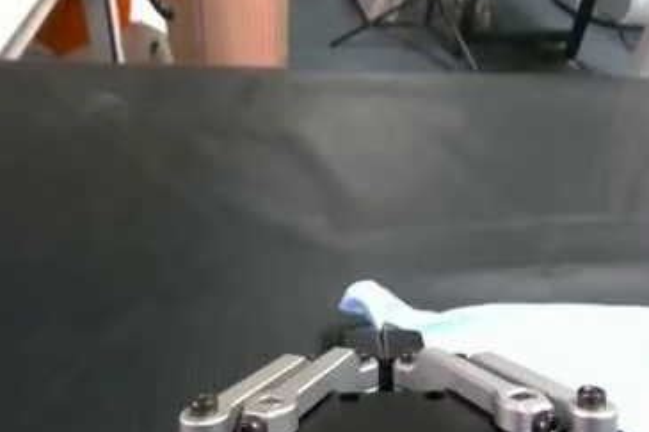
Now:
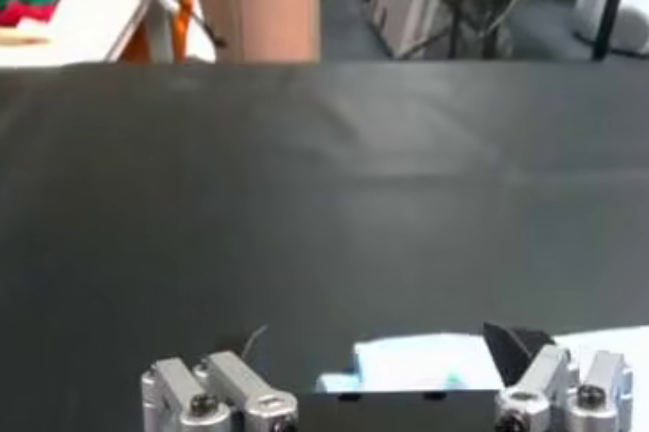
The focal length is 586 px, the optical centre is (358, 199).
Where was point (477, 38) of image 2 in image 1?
[456, 2]
